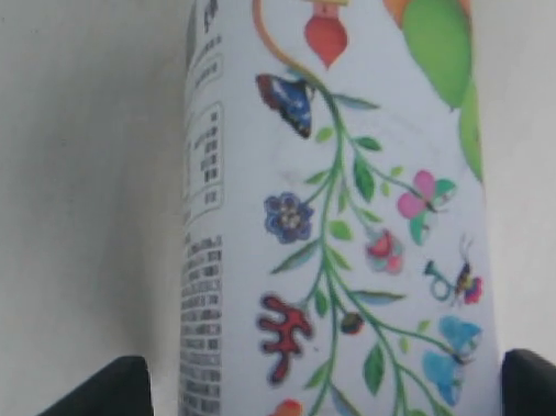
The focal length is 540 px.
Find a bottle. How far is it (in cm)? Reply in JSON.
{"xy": [338, 403], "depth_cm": 8.7}
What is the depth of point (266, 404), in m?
0.09
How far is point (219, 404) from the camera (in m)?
0.09
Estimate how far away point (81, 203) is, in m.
0.14
